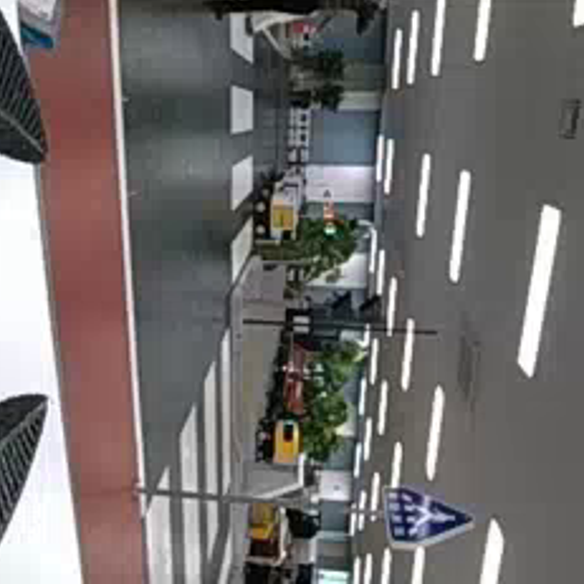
- How long is the blue triangular sign at [425, 522] in reality?
- Around 0.49 meters.
- Distance of the blue triangular sign at [425, 522] from the lens?
- Around 3.10 meters.
